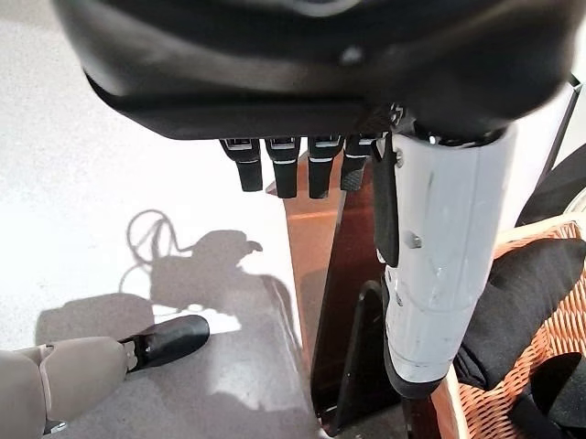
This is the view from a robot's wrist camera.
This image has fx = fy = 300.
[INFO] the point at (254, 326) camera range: 53.3 centimetres.
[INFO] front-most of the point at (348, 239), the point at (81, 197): The point at (348, 239).
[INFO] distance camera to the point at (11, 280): 44.4 centimetres.
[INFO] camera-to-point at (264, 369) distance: 51.5 centimetres.
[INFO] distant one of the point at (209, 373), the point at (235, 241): The point at (235, 241).
